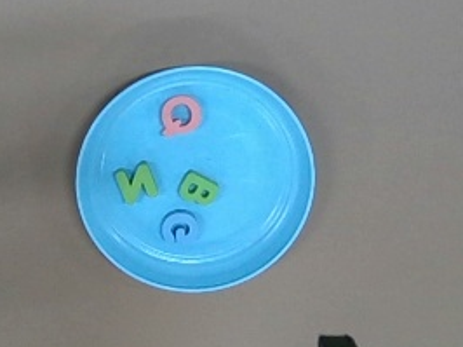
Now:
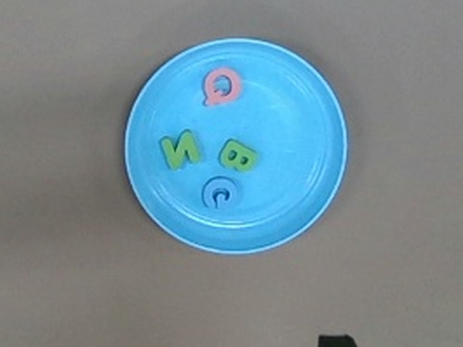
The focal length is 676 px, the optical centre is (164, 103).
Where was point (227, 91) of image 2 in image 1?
[186, 120]
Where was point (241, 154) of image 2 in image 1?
[201, 187]
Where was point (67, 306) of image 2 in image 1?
[17, 345]
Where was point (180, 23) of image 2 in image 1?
[134, 47]
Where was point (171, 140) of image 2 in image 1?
[126, 172]
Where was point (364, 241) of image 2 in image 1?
[332, 272]
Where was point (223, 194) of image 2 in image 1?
[183, 228]
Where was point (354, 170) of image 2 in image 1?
[321, 199]
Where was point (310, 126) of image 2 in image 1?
[276, 156]
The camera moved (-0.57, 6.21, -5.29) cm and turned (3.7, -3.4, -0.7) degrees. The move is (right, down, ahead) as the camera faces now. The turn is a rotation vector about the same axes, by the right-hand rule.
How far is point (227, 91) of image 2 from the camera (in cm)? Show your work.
In image 1: (186, 120)
Lens distortion: small
Without the rotation = (186, 120) rotated by (-3.7, 3.4, 0.7) degrees = (226, 164)
Parallax in y = 164 - 91 = 73 px
Pixels from centre = 164 - 103 = 61 px
Depth = (focal length * move down - pixels from centre * move ahead) / parallax = (676 * 6.21 - 61 * (-5.29)) / 73 = (4197.96 - (-322.69)) / 73 = 4520.65 / 73 = 61.9 cm
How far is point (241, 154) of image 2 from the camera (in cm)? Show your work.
In image 1: (201, 187)
Lens distortion: small
Without the rotation = (201, 187) rotated by (-3.7, 3.4, 0.7) degrees = (241, 233)
Parallax in y = 233 - 154 = 79 px
Pixels from centre = 233 - 103 = 130 px
Depth = (focal length * move down - pixels from centre * move ahead) / parallax = (676 * 6.21 - 130 * (-5.29)) / 79 = (4197.96 - (-687.7)) / 79 = 4885.66 / 79 = 61.8 cm
